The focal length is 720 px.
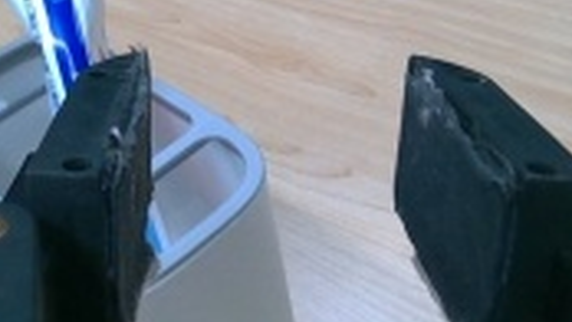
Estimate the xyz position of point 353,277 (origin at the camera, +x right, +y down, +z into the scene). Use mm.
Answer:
(29, 51, 330)

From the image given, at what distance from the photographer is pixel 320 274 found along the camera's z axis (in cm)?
33.4

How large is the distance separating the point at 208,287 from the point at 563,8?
0.318 meters

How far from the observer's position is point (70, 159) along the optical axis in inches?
2.97

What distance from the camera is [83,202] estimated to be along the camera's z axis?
0.073m

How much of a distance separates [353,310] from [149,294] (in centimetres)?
13.5

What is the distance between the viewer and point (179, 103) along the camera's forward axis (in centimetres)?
25.4

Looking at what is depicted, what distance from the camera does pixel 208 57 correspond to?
1.504 ft

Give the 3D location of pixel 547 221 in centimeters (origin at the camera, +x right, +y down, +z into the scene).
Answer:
(2.6, 0.6, 7.6)

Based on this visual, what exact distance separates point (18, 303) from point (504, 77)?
377 millimetres

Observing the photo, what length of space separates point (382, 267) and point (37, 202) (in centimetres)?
27.1

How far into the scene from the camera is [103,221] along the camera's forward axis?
7.4 centimetres

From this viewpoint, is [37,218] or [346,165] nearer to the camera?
[37,218]

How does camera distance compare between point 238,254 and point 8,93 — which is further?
point 8,93

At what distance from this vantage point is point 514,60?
1.350 feet

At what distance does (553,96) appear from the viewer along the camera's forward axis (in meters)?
0.388

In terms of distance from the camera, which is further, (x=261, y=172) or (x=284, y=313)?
(x=284, y=313)

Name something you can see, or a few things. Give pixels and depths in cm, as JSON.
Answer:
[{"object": "holder", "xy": [215, 300], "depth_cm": 22.7}]
